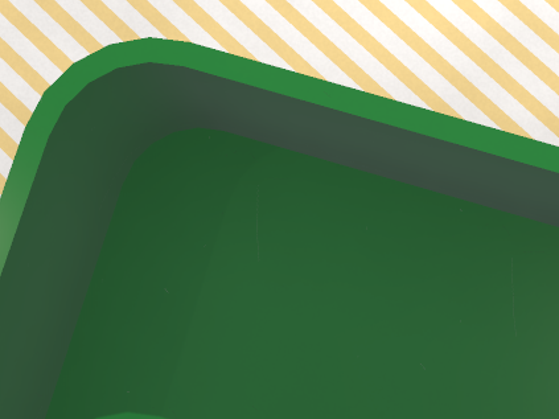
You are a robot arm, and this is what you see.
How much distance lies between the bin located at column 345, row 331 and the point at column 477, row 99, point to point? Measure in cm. 6.7 centimeters
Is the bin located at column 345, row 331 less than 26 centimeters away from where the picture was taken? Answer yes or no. Yes
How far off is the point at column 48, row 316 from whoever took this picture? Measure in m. 0.182 meters
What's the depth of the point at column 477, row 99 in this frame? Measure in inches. 8.1 inches
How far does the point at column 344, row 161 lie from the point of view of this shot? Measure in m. 0.197 meters
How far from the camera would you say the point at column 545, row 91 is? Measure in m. 0.204 meters
